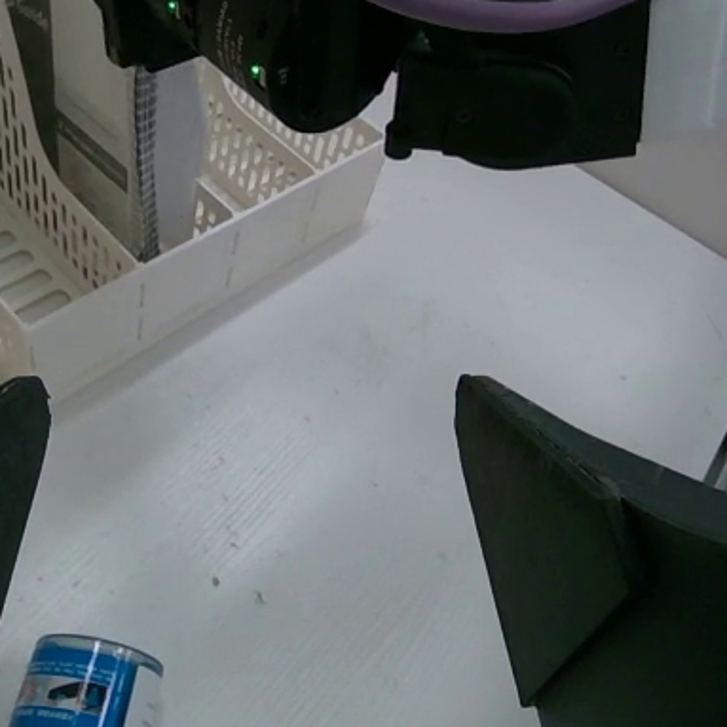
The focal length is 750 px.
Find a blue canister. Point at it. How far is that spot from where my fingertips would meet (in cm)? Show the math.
Where the fingertips would meet: pixel (245, 391), depth ≈ 14.9 cm
Blue canister: pixel (90, 689), depth ≈ 32.7 cm
Forward = object depth − fingertip depth = 32.7 − 14.9 = 17.8 cm
Right of the fingertips ≈ -7.6 cm
Down from the fingertips ≈ 15.2 cm
Distance = √(forward² + right² + down²) = √(17.8² + (-7.6)² + 15.2²) = 24.6 cm
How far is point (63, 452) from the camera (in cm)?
46.2
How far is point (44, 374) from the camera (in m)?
0.449
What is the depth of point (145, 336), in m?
0.508
